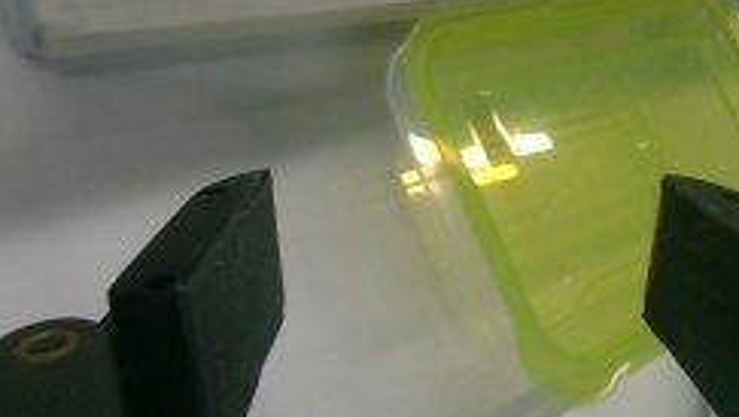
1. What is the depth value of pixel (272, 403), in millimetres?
Close to 180 mm.
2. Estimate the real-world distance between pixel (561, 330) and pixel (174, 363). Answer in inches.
They're about 5 in apart.
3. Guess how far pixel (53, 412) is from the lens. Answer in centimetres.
Roughly 6 cm.
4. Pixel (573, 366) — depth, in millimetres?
159 mm from the camera.
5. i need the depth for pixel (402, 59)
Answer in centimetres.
Depth: 17 cm.
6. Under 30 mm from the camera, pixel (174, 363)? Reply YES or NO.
NO
